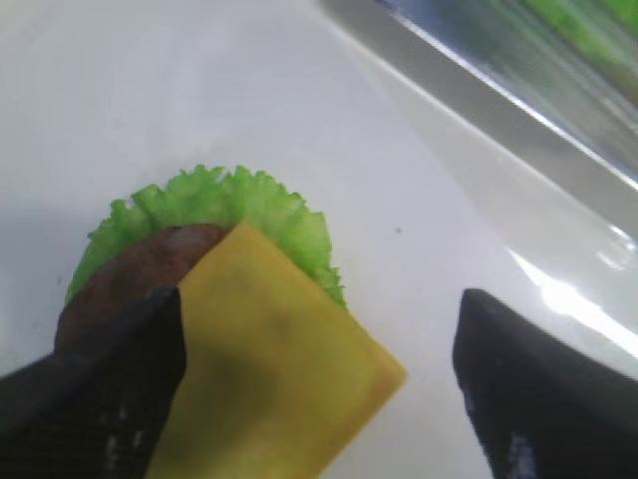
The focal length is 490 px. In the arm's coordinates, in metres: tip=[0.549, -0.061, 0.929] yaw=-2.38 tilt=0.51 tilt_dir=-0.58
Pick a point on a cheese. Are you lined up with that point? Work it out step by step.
Cheese: at (269, 369)
Going straight down, the gripper lands at: (336, 312)
Error right in the picture ≈ -0.022 m
Error up in the picture ≈ -0.019 m
Picture right, in the arm's axes = (cos(yaw), sin(yaw)) = (cos(-2.38), sin(-2.38)) = (-0.724, -0.690)
Picture up, in the arm's axes = (-sin(yaw), cos(yaw)) = (0.690, -0.724)
Move = error right × picture right + error up × picture up = -0.022 × (-0.724, -0.690) + (-0.019) × (0.690, -0.724) = (0.003, 0.029) m
New position = tip + move = (0.549, -0.061) + (0.003, 0.029) = (0.552, -0.032) m
Distance to move = √(0.003² + 0.029²) = 0.029 m
Lined up (within 0.02 m)? 0.029 ≥ 0.02, so no
